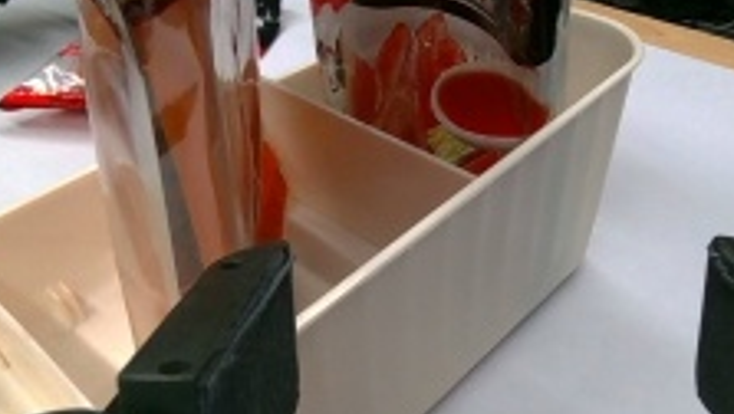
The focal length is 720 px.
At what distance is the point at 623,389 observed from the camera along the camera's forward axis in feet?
0.753

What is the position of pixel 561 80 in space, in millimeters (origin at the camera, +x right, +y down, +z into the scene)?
(55, -36, 200)

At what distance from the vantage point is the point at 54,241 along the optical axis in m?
0.257

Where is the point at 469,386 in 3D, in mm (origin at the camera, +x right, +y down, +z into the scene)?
(35, 60, 236)

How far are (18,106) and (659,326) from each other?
0.325 metres

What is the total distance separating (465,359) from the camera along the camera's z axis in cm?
22.2

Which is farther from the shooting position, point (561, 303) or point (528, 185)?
point (561, 303)

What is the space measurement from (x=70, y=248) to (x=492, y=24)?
16.5 centimetres

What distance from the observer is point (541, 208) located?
0.209 m

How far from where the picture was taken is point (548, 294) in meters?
0.255

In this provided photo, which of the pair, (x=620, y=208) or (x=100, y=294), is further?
(x=620, y=208)

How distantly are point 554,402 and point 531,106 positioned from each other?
0.098 m

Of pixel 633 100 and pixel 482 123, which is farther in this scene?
pixel 633 100

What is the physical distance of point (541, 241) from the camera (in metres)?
0.222

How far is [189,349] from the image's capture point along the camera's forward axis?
72 mm

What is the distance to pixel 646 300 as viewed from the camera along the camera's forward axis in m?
0.259
